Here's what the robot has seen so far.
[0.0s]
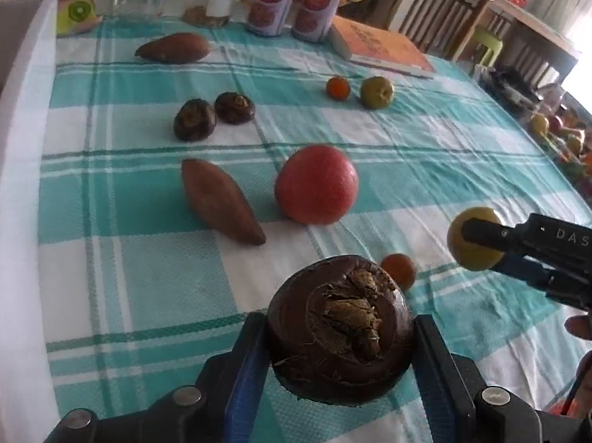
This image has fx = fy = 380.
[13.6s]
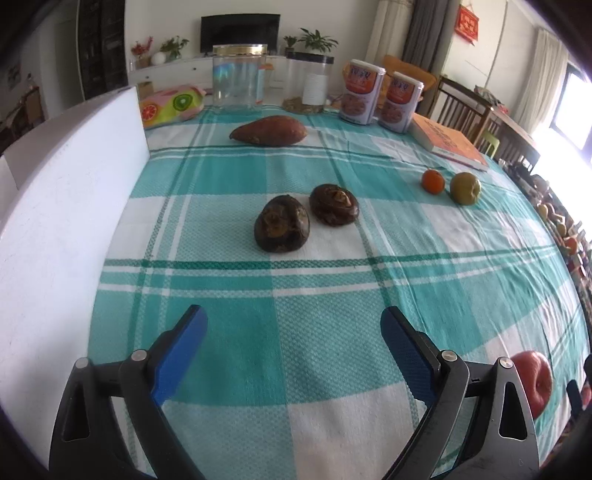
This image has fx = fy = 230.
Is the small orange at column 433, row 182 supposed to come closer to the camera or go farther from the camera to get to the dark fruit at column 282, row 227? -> closer
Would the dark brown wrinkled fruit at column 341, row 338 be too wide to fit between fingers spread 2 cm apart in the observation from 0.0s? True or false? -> true
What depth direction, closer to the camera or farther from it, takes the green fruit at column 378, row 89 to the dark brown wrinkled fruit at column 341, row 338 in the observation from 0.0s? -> closer
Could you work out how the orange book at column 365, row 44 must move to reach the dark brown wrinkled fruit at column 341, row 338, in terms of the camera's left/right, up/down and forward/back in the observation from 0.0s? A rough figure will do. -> left: 5 cm, down: 36 cm, back: 53 cm
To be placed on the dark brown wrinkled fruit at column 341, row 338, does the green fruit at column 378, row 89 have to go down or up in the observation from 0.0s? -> down
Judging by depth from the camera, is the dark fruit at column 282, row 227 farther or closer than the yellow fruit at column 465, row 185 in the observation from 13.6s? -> closer
